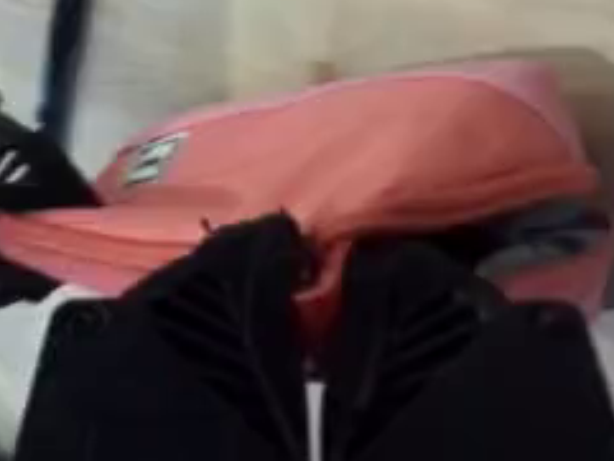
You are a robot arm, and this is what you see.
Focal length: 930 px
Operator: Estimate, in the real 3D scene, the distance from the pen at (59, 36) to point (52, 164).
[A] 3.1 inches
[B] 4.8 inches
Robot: B
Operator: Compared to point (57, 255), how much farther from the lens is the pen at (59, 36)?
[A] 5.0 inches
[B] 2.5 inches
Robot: A
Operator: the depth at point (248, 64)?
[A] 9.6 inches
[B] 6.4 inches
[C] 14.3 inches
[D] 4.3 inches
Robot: C
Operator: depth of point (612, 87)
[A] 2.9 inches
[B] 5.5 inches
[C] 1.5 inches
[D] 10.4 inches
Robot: D
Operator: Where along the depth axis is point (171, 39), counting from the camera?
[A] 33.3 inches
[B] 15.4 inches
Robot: B
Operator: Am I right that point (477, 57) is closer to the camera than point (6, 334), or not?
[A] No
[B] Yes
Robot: B
